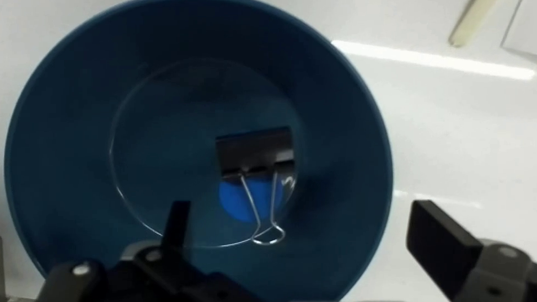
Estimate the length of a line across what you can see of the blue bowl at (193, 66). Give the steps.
Physical size ~ 16.5 cm
Edge pixels: (12, 117), (391, 169)
Size in the image = sqrt((391 - 12)**2 + (169 - 117)**2) = 383 px
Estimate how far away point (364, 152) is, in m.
0.188
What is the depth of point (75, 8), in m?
0.221
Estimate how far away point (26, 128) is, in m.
0.180
